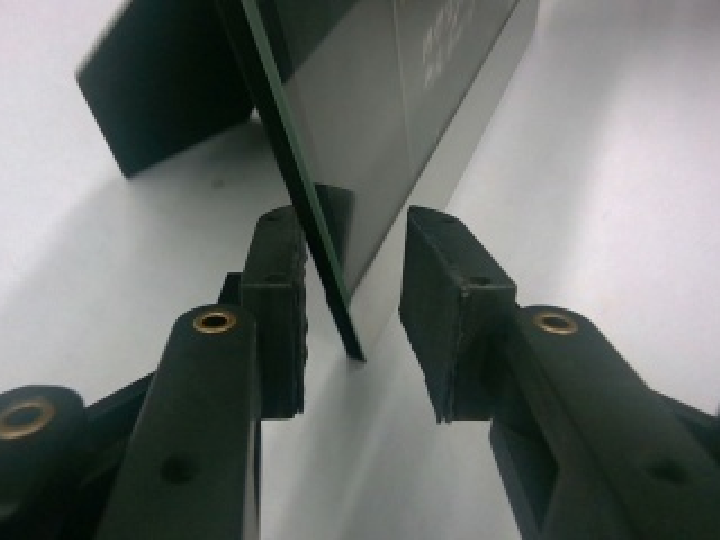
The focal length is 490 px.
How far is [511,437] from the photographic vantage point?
7.0 centimetres

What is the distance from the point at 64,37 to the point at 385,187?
173 mm

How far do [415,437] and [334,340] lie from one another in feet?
0.104

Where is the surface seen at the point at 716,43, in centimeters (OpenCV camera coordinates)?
(14.3, -9.1, 20.7)

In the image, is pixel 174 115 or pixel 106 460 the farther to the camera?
pixel 174 115

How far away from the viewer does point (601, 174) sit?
0.168 metres

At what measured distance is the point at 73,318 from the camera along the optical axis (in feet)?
0.423

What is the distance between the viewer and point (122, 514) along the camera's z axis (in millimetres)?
43

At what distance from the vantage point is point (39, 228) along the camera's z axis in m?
0.143

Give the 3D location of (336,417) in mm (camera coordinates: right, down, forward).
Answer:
(-6, 37, 121)

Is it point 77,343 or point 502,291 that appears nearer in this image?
point 502,291

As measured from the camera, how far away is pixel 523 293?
14.2cm

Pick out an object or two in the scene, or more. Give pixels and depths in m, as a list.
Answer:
- dark prop [160, 91]: 0.148 m

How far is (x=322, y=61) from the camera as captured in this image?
69 millimetres

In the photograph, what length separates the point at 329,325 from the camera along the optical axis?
132mm

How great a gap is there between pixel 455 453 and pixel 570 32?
178 mm

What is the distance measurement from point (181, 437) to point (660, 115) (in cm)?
19.8

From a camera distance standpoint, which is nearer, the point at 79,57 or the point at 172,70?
the point at 172,70
